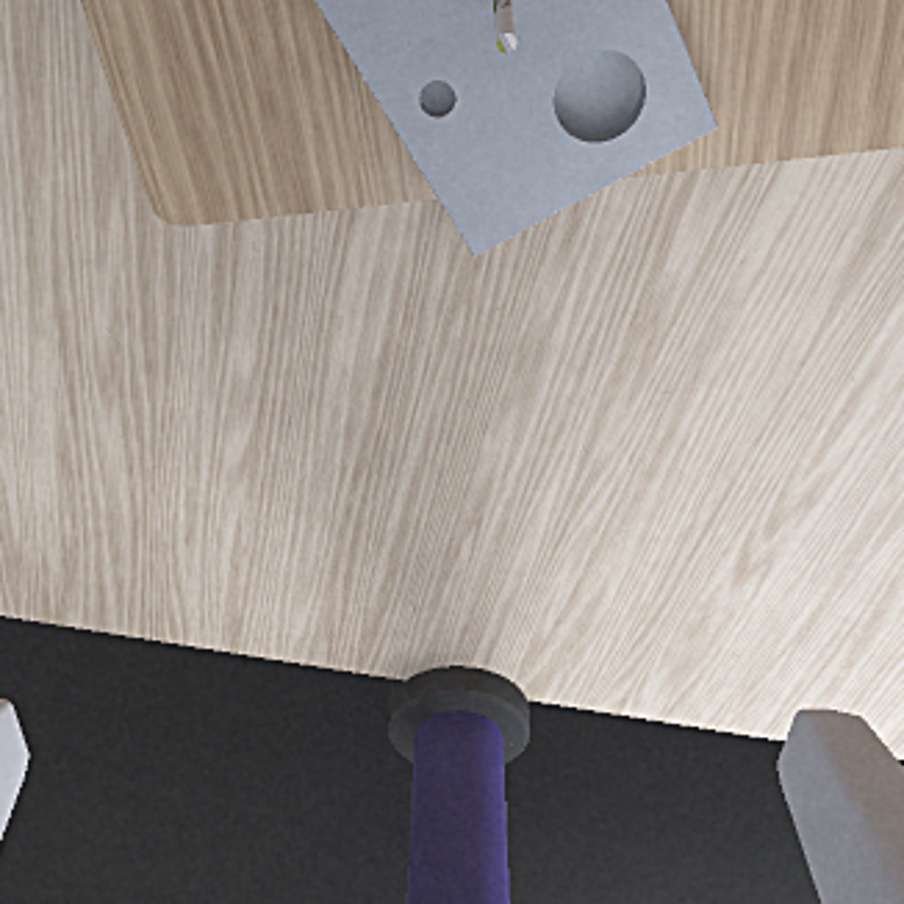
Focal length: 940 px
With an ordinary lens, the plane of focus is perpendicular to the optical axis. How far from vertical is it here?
51 deg
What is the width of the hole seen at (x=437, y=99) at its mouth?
1.3 cm
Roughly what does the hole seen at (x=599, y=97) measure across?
3.3 cm
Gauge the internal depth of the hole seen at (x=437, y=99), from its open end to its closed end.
0.6 cm
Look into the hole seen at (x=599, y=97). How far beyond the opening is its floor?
1.0 cm
